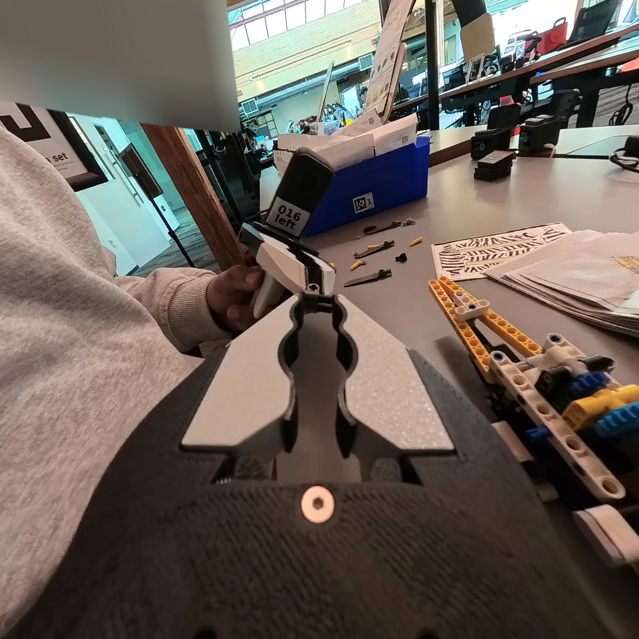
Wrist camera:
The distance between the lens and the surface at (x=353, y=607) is 4 centimetres.
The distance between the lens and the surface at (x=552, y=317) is 22 centimetres.
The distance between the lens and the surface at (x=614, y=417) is 10 centimetres.
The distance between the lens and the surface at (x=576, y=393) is 12 centimetres.
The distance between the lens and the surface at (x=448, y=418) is 7 centimetres.
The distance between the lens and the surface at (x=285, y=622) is 4 centimetres.
